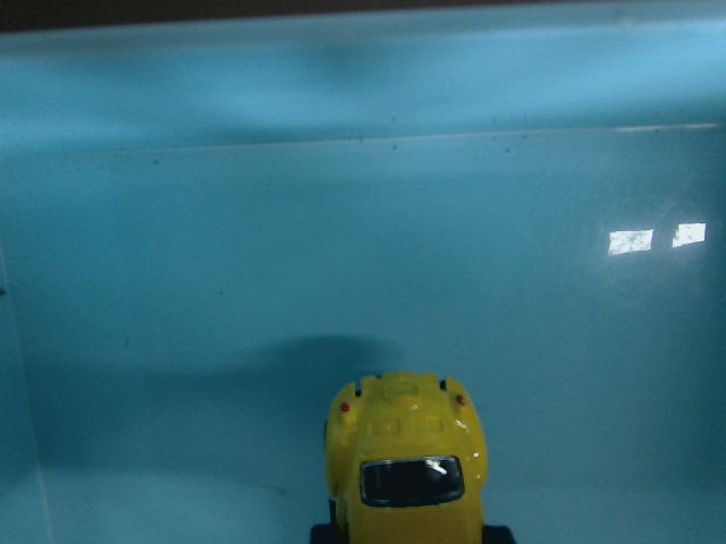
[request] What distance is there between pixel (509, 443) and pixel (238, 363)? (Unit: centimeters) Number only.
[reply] 10.4
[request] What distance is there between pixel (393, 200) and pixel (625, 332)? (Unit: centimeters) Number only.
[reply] 9.5
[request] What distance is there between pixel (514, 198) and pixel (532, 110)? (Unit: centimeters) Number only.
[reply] 3.7
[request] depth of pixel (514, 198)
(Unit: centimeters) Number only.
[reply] 17.9
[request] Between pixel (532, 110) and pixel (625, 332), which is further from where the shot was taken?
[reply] pixel (625, 332)
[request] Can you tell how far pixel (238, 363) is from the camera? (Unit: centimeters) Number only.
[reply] 19.0
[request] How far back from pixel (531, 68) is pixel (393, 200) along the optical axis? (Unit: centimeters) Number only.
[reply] 7.9
